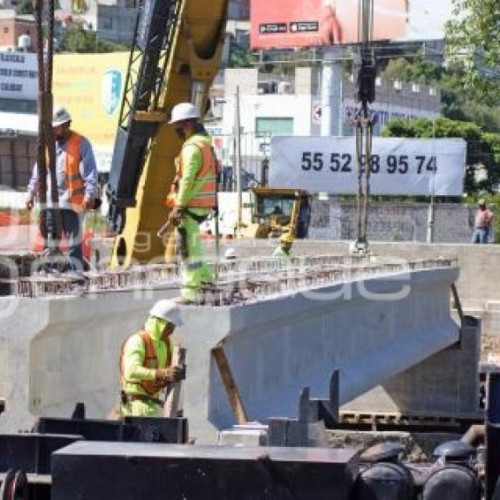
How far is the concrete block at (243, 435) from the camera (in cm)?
1270.3
